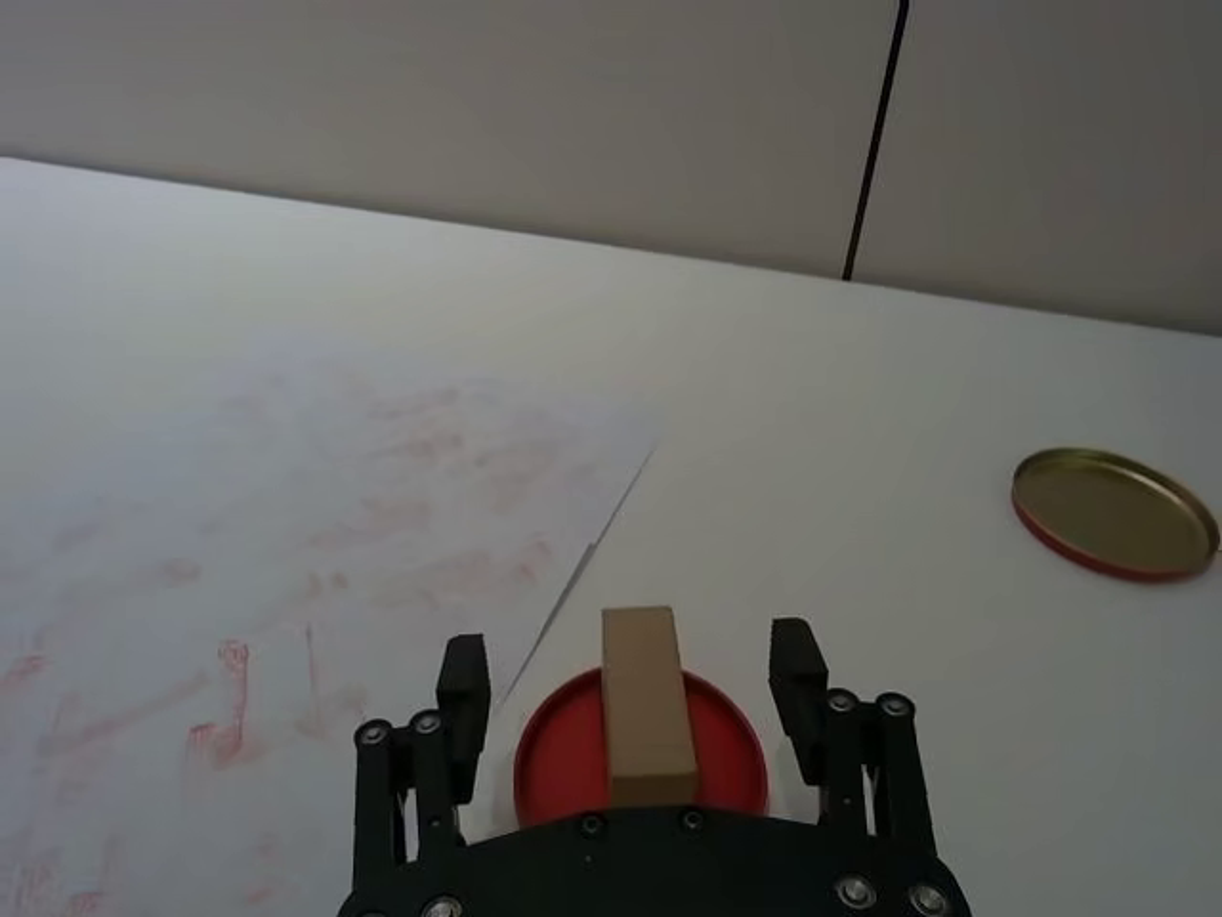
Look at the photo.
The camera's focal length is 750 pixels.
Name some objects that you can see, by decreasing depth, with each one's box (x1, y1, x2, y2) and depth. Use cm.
1. gold metal lid: [1012, 449, 1220, 583]; 26.7 cm
2. white paper sheet: [0, 342, 651, 917]; 23.2 cm
3. red round lid: [514, 669, 768, 827]; 19.1 cm

